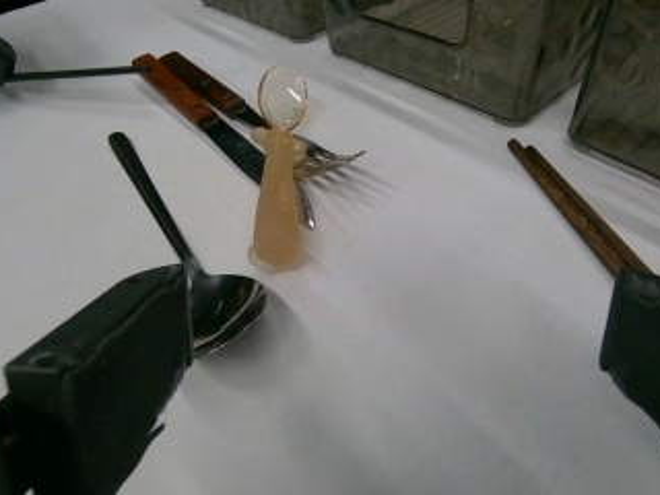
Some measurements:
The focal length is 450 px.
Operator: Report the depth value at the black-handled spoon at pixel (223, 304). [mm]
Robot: About 158 millimeters.
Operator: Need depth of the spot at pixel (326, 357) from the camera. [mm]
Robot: About 151 millimeters.
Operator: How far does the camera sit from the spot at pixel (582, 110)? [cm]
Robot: Approximately 18.8 centimeters.
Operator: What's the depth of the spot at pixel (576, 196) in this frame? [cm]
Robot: Depth: 17.7 centimeters.
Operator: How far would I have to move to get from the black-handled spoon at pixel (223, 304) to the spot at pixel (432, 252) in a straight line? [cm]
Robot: Estimated: 8.0 centimeters.
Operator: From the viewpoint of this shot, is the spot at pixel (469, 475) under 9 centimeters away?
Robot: No
